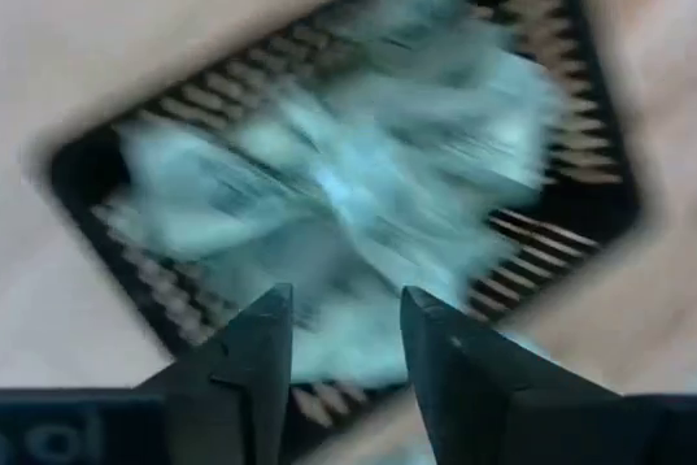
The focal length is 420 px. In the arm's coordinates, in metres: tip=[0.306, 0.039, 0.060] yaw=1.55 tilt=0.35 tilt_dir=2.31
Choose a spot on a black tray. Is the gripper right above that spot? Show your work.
Black tray: pixel (587, 211)
Going straight down, the gripper lands at: (322, 284)
Offset right in the image ≈ 0.094 m
Offset up in the image ≈ 0.023 m
Image right, in the arm's axes = (cos(yaw), sin(yaw)) = (cos(1.55), sin(1.55)) = (0.021, 1.000)
Image up, in the arm's axes = (-sin(yaw), cos(yaw)) = (-1.000, 0.021)
Move = offset right · image right + offset up · image up = 0.094 · (0.021, 1.000) + 0.023 · (-1.000, 0.021) = (-0.021, 0.094) m
Target = tip + move = (0.306, 0.039) + (-0.021, 0.094) = (0.285, 0.133) m
Distance to move = √((-0.021)² + 0.094²) = 0.096 m
Lined up (within 0.02 m)? 0.096 ≥ 0.02, so no
